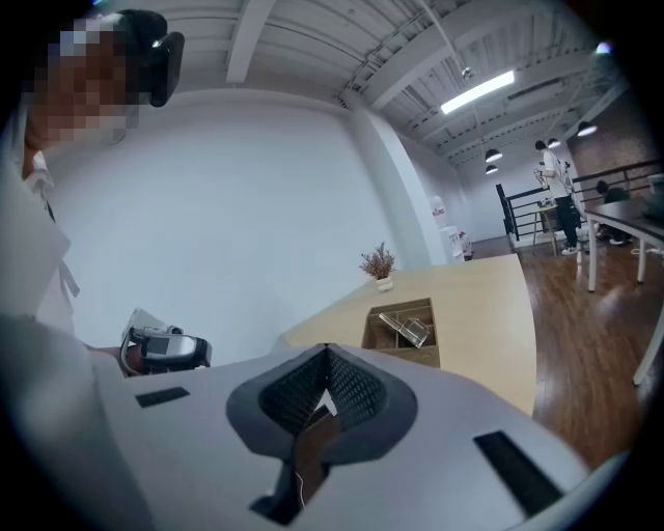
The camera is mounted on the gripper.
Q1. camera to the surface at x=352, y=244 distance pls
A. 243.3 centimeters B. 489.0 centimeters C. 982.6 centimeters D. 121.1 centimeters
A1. D. 121.1 centimeters

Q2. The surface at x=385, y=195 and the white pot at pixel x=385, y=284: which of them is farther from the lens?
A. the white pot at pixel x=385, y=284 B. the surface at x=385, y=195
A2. B. the surface at x=385, y=195

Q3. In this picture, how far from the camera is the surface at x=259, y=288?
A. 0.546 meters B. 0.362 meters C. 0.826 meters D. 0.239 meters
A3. C. 0.826 meters

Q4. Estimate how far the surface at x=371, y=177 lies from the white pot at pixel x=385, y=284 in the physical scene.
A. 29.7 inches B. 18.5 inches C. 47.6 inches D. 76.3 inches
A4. C. 47.6 inches

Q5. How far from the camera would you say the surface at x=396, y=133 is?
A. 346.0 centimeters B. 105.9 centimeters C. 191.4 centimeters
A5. C. 191.4 centimeters

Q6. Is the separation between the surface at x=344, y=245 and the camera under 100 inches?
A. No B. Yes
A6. B. Yes

